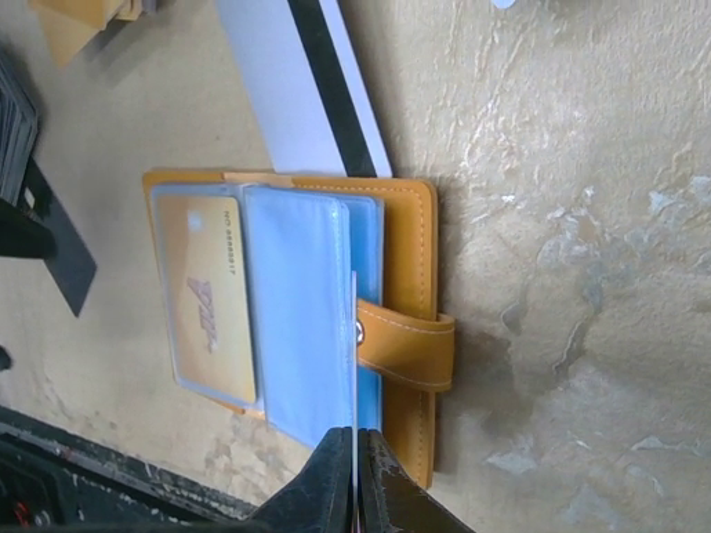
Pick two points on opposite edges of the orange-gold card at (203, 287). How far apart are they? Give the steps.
Physical size ≈ 8.8 cm
Edge pixels: (196, 196), (213, 397)
Size in the image = √((213 − 196)² + (397 − 196)²) = 202 px
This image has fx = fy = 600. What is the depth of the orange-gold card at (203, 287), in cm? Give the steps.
Depth = focal length × physical size ÷ size in the image = 600 × 8.8 ÷ 202 = 26.1 cm
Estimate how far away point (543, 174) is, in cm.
15.8
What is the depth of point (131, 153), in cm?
27.9
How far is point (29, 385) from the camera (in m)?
0.456
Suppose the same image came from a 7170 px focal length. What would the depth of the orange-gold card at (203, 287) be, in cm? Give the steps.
Depth = focal length × physical size ÷ size in the image = 7170 × 8.8 ÷ 202 = 312.4 cm
